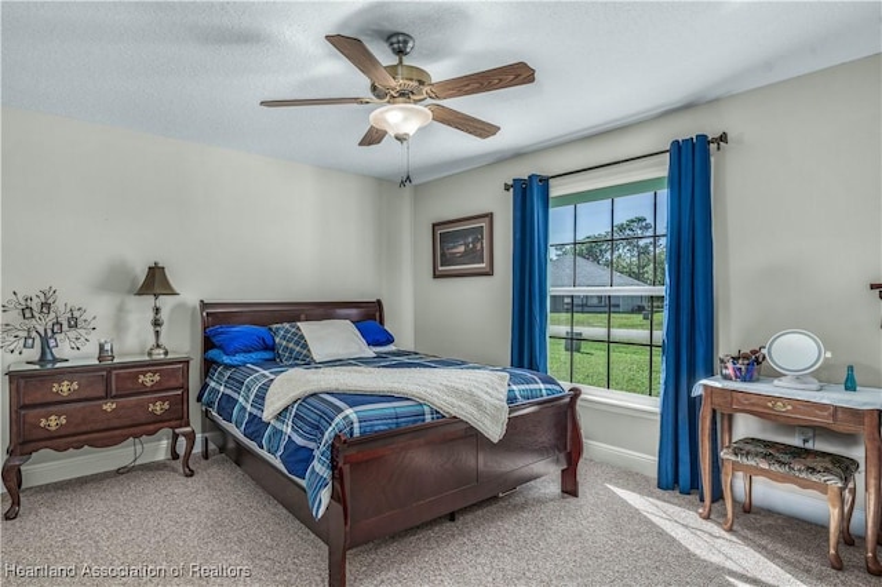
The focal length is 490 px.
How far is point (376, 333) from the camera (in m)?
4.398
